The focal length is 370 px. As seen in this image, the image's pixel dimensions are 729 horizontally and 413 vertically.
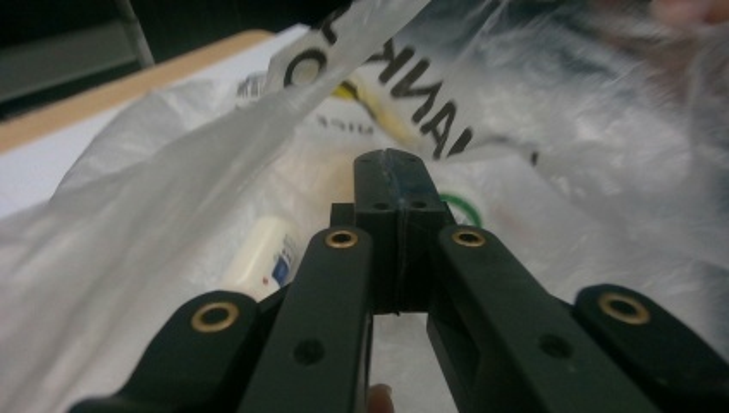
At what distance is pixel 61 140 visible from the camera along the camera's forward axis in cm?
32.3

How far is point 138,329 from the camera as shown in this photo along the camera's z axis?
0.626 feet

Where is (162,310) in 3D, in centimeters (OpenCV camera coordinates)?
(-10.7, 5.5, 19.7)

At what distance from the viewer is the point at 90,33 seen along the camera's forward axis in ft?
4.533

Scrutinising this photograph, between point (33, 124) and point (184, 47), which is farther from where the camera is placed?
point (184, 47)

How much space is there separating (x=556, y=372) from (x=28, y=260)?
0.903 feet

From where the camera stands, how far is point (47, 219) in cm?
23.1

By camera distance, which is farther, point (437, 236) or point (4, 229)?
point (4, 229)

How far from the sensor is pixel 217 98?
0.332m

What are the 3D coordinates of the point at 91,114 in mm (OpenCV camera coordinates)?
(-278, -94, 376)

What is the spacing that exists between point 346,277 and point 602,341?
4.3 centimetres

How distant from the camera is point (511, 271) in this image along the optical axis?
7.0cm

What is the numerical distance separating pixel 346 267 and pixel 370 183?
42 millimetres

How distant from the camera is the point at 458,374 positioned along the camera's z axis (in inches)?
2.96

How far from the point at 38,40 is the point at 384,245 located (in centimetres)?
175.3

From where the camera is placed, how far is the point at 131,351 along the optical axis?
18.3cm

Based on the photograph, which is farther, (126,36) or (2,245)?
(126,36)
